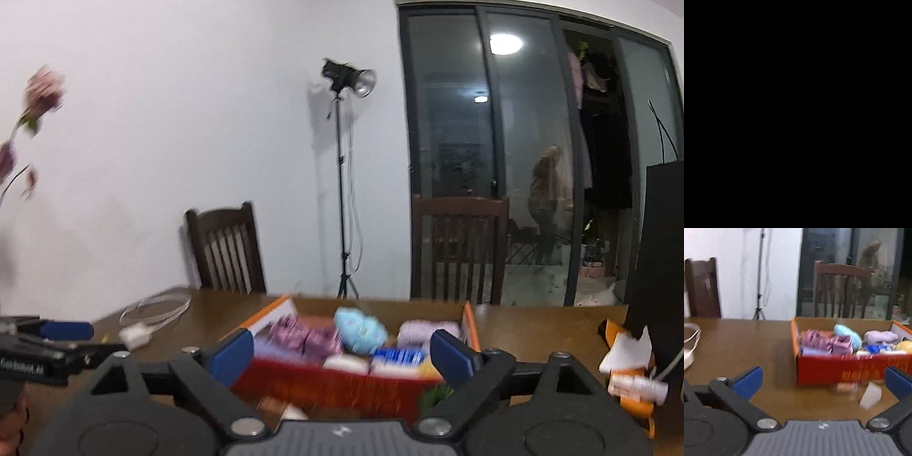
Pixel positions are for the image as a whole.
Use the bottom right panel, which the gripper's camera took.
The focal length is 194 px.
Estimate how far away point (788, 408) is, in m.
0.29
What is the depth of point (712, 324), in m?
0.60
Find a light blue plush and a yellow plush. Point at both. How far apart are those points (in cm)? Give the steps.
Light blue plush: at (848, 332), depth ≈ 50.1 cm
Yellow plush: at (905, 345), depth ≈ 45.5 cm
Gap across the image ≈ 14.6 cm
Depth gap = 50.1 - 45.5 = 4.6 cm
Straight-line distance = √(gap across the image² + depth gap²) = √(14.6² + 4.6²) = 15.3 cm
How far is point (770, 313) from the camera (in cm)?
198.2
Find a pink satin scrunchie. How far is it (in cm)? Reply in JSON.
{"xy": [825, 342], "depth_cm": 42.4}
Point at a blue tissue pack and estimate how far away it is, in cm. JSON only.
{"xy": [874, 348], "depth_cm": 48.7}
